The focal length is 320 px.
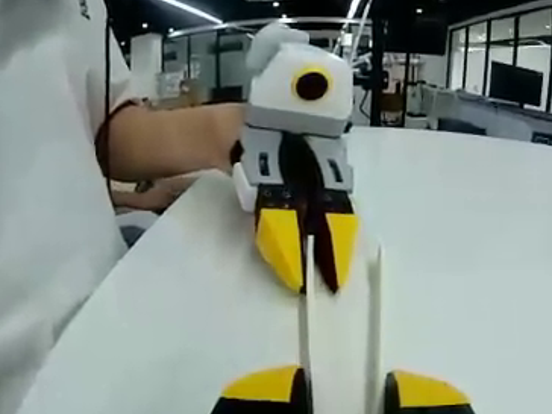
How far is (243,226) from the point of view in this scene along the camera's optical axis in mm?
251

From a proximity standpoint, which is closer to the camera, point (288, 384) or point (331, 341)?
point (288, 384)

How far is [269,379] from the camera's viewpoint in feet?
0.315

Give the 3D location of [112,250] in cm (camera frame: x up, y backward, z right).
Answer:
(-3.3, -23.5, -13.5)

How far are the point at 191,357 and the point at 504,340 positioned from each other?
0.152 meters

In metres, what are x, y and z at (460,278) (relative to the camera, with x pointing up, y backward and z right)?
(-0.044, -0.169, 0.112)

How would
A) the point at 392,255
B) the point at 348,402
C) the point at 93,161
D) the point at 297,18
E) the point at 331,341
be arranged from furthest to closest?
the point at 297,18
the point at 93,161
the point at 392,255
the point at 331,341
the point at 348,402

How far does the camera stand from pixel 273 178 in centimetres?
20.0

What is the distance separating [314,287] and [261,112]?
12.2 centimetres

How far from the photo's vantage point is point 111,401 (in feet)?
0.351

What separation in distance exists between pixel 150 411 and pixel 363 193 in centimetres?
26.3

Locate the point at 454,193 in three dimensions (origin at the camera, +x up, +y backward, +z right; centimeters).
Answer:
(1.6, -29.8, 18.6)

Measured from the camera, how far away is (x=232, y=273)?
194 mm

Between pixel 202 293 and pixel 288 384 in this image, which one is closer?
pixel 288 384

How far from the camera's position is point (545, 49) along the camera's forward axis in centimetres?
280.3

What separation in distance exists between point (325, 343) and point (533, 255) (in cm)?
17.7

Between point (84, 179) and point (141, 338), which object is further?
point (84, 179)

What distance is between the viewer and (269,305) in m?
0.164

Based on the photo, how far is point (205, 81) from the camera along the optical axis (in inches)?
214.13

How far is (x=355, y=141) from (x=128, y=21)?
6.209 m

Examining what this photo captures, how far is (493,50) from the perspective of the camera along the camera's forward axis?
13.001 feet

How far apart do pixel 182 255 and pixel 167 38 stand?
637.5 cm

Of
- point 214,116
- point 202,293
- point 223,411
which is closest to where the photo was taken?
point 223,411
